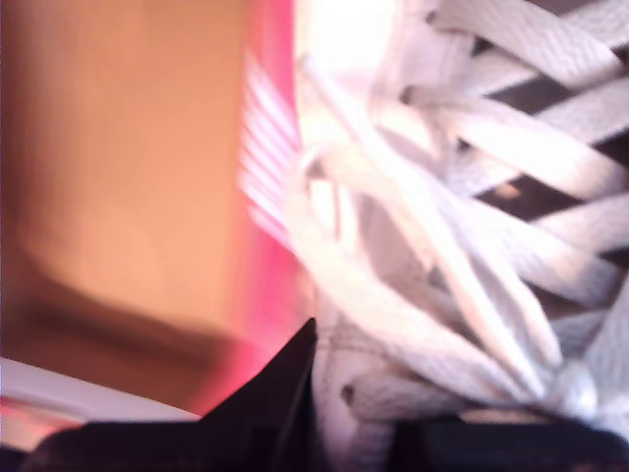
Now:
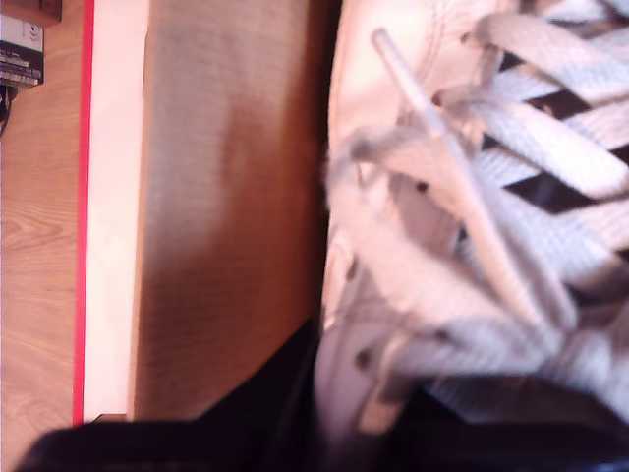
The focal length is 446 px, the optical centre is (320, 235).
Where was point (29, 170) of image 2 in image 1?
out of view
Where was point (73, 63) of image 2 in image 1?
out of view
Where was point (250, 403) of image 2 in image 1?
on the gripper
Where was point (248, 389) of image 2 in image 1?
on the gripper
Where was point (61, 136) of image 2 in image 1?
out of view
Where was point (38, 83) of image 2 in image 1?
out of view
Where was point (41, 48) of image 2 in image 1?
out of view
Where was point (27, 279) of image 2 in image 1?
out of view
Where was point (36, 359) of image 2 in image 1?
out of view
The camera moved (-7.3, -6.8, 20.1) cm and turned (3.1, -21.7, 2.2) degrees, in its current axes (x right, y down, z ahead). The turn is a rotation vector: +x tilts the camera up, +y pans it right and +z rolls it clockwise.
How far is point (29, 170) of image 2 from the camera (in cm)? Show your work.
In image 1: out of view, so can't triangulate
Depth by eye ≈ 41.6 cm
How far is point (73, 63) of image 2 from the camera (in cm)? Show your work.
In image 1: out of view, so can't triangulate
Depth by eye ≈ 36.8 cm
